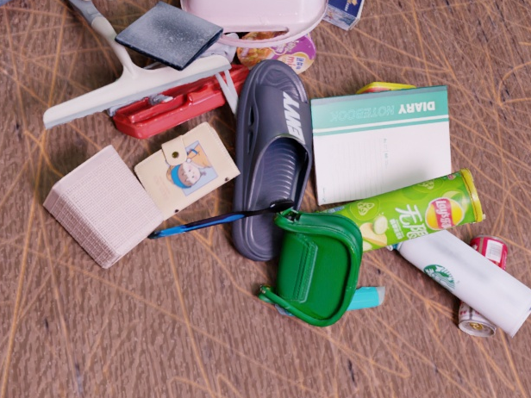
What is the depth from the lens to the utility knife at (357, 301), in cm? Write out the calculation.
Edges: (276, 310), (385, 293)
True size across the line of sight ≈ 14.4 cm
Apparent size = sqrt((385 - 276)^2 + (310 - 293)^2) = 110 px
Focal length ≈ 790 px
Distance from the camera = focal length * true size / apparent size = 790 * 14.4 / 110 = 103.4 cm
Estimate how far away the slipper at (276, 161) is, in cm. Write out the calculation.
Edges: (278, 60), (269, 260)
True size across the line of sight ≈ 26.0 cm
Apparent size = sqrt((278 - 269)^2 + (260 - 60)^2) = 200 px
Distance from the camera = focal length * true size / apparent size = 790 * 26.0 / 200 = 102.7 cm
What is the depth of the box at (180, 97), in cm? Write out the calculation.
Edges: (113, 125), (235, 47)
True size across the line of sight ≈ 19.2 cm
Apparent size = sqrt((235 - 113)^2 + (125 - 47)^2) = 145 px
Distance from the camera = focal length * true size / apparent size = 790 * 19.2 / 145 = 104.6 cm
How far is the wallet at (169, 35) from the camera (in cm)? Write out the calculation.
Edges: (116, 40), (222, 30)
True size across the line of sight ≈ 13.5 cm
Apparent size = sqrt((222 - 116)^2 + (40 - 30)^2) = 106 px
Distance from the camera = focal length * true size / apparent size = 790 * 13.5 / 106 = 100.6 cm
